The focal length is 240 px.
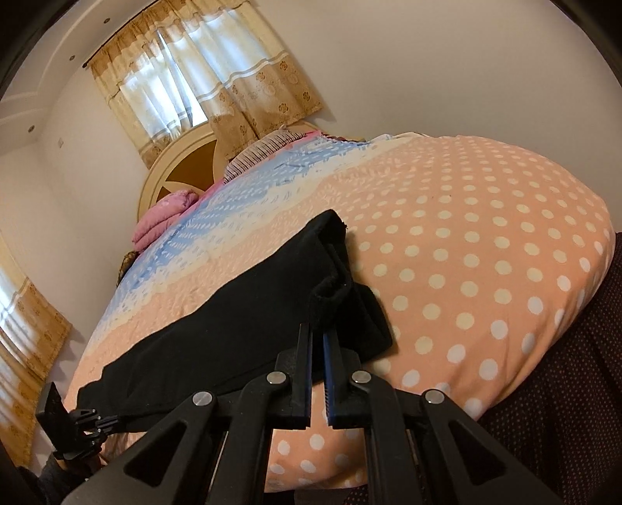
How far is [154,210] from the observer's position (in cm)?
146.1

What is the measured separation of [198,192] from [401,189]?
77.64 inches

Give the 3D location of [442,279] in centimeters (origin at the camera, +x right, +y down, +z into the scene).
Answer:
(7.6, 0.7, 12.6)

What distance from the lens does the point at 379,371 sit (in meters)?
0.114

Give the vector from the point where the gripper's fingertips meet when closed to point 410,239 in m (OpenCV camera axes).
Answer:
(0.071, -0.057, 0.035)

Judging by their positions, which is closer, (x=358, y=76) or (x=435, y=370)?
(x=435, y=370)

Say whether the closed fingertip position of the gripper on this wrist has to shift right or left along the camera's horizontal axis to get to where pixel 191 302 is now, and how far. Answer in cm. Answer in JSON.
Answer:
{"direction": "left", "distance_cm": 21.2}

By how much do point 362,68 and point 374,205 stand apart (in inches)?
78.00

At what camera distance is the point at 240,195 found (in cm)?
85.8

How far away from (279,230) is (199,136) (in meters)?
1.760

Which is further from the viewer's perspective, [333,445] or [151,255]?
[151,255]

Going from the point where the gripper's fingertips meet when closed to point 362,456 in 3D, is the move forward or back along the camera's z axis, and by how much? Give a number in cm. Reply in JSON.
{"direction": "back", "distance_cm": 3.7}

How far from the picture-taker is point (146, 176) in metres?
1.635

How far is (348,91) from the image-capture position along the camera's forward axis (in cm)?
157.5

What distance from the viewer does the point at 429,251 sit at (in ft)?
0.478

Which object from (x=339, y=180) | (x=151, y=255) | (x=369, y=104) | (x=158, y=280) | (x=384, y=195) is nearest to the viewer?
(x=384, y=195)

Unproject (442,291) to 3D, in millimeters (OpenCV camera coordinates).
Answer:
(74, 13, 121)

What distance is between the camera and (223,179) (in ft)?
5.602

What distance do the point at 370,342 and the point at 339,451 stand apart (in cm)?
6.5

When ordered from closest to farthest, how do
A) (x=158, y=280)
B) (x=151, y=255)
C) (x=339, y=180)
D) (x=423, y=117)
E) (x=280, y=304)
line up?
(x=280, y=304)
(x=339, y=180)
(x=158, y=280)
(x=151, y=255)
(x=423, y=117)

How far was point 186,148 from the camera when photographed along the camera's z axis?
1573 mm

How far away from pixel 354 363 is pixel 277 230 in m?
0.319

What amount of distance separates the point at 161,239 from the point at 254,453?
61.42 inches

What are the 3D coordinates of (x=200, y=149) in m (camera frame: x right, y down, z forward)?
(-0.904, -0.957, 1.603)

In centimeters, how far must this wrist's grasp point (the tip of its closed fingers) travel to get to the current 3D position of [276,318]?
5.9

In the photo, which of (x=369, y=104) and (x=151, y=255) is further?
(x=369, y=104)

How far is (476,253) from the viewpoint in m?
0.122
